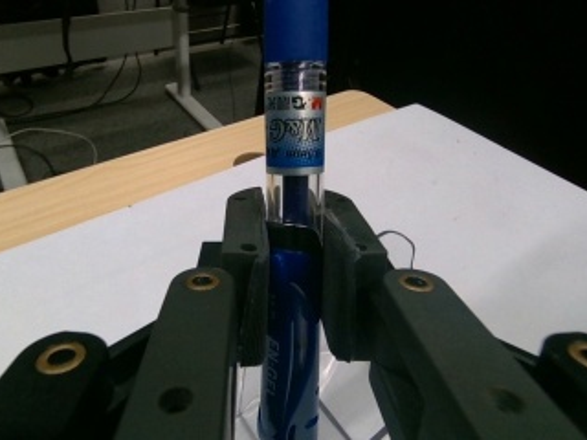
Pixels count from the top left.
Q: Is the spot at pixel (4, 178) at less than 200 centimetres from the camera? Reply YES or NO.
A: YES.
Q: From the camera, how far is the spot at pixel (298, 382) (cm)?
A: 10.1
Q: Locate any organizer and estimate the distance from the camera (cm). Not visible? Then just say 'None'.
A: None
